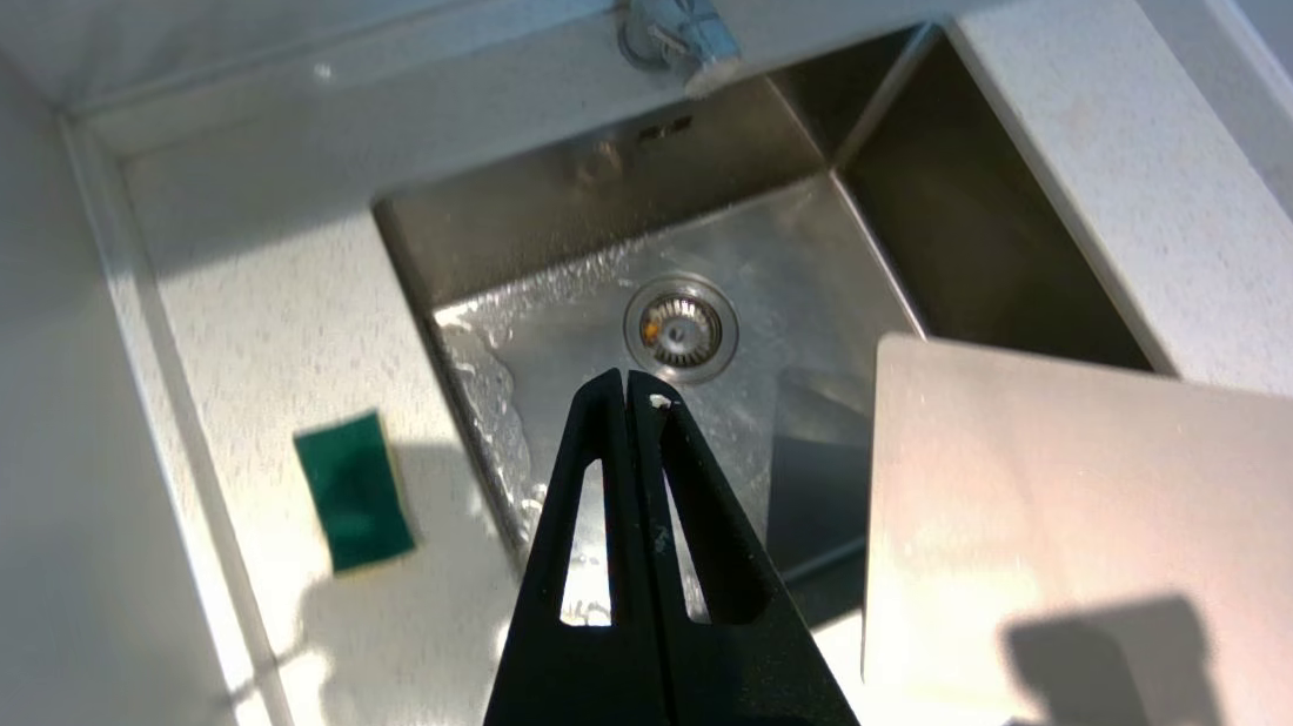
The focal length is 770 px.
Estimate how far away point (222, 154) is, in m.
0.55
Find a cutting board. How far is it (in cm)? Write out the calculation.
Pixel: (1080, 518)
Endpoints: (1070, 723), (1125, 372)
Apparent size = sqrt((1125 - 1070)^2 + (723 - 372)^2) = 355 px
True size ≈ 24.7 cm
Depth = focal length * true size / apparent size = 770 * 24.7 / 355 = 53.6 cm
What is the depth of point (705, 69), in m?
0.52
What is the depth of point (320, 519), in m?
0.47
